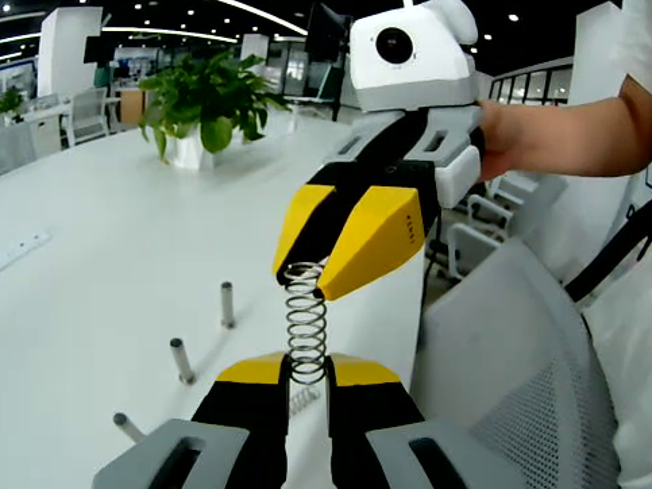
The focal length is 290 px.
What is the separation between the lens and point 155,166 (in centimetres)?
62.7

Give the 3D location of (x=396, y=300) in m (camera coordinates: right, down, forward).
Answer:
(0.097, 0.077, 0.379)

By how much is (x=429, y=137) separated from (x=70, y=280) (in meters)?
0.43

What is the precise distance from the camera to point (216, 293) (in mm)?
325

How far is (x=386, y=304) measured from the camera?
36.9 cm

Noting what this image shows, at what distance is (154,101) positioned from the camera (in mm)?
560

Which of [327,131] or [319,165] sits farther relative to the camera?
[327,131]

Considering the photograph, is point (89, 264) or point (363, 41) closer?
point (363, 41)

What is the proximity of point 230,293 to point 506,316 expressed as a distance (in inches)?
10.82

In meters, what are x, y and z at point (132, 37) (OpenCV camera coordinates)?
(-3.983, -4.399, 3.779)

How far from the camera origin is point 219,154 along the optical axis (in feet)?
2.38

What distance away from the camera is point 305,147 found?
0.99m

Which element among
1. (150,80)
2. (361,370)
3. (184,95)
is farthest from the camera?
(150,80)

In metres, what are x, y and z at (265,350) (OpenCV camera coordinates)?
(-0.060, 0.109, 0.274)

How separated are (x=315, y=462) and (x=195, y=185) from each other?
1.863 feet

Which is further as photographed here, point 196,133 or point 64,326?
point 196,133

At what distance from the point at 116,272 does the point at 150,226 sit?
12.6cm

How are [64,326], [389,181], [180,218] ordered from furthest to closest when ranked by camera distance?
[180,218] > [64,326] > [389,181]

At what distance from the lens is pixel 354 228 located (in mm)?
104

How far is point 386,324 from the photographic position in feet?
1.11

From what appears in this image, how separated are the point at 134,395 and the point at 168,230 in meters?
0.29

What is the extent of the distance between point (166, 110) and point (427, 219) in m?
0.64

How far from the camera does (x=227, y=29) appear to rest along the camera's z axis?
15.306 feet
